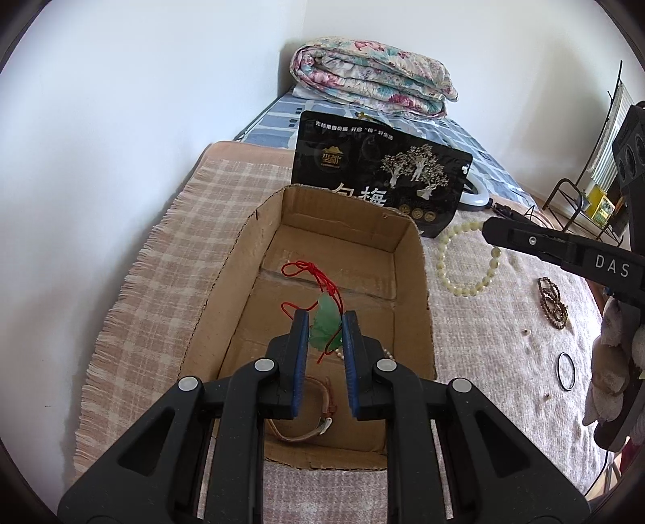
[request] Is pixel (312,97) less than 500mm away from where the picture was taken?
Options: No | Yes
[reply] No
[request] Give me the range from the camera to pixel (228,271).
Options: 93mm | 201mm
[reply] 201mm
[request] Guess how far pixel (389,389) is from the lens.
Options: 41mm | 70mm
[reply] 70mm
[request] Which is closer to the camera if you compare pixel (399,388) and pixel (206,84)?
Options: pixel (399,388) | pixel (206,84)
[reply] pixel (399,388)
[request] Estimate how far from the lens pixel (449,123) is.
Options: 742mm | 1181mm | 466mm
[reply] 1181mm
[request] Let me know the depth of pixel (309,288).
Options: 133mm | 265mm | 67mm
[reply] 265mm
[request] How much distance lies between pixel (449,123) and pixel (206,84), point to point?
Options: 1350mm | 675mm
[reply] 1350mm
